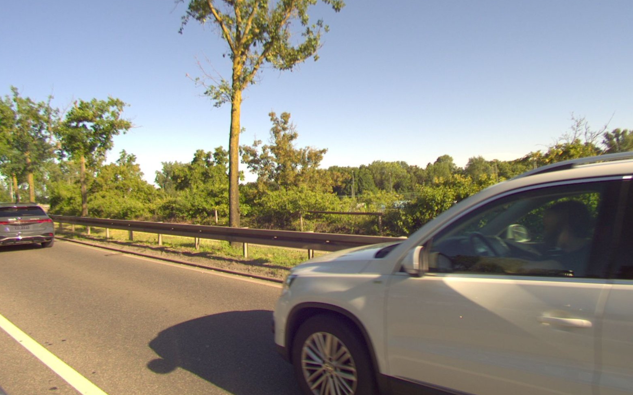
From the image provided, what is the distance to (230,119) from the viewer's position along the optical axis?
33.4 feet

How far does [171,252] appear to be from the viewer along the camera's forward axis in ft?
32.8

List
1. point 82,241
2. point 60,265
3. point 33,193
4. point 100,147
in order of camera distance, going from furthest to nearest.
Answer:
1. point 33,193
2. point 100,147
3. point 82,241
4. point 60,265

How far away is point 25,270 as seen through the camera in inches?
335

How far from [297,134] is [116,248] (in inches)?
369

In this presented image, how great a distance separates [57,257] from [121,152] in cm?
3762

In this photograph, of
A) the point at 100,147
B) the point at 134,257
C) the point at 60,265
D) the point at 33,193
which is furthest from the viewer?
the point at 33,193

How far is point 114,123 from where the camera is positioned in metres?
17.5

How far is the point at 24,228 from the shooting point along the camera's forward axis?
10.7 metres

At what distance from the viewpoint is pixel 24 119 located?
977 inches

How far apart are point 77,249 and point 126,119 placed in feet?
27.4

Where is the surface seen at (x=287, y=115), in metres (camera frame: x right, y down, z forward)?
(-1.39, -3.60, 18.15)

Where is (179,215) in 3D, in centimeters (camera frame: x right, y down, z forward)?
(-627, 81, 1823)

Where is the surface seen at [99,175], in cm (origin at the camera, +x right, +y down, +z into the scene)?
(-1793, -175, 3311)

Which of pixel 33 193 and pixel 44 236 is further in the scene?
pixel 33 193

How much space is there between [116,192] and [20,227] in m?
23.4

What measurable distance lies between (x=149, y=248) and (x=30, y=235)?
10.2ft

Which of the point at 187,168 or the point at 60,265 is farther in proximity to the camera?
the point at 187,168

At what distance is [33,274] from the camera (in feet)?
26.5

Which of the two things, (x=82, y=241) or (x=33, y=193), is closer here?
(x=82, y=241)

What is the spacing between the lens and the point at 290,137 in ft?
61.0

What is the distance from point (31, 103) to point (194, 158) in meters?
10.4

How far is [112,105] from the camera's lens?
18.5 m
